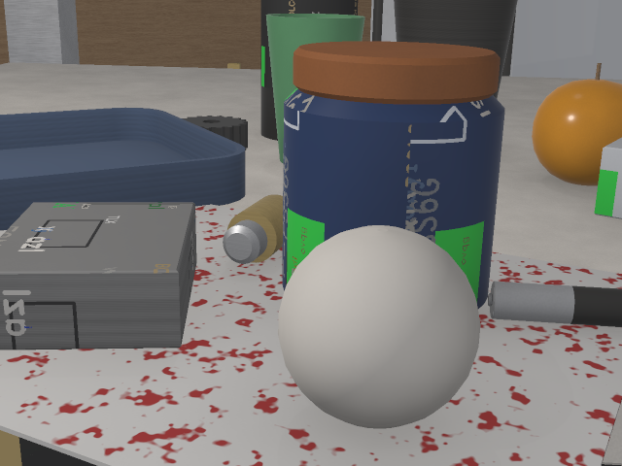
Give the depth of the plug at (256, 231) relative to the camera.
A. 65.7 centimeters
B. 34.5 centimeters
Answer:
B
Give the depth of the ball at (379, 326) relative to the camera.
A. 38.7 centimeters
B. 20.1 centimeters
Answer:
B
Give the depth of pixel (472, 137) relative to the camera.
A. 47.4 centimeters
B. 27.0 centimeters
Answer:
B
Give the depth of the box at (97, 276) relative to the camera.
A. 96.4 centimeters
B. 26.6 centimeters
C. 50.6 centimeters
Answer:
B
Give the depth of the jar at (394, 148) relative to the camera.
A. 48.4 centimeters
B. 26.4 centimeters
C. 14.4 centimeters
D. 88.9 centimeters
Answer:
B
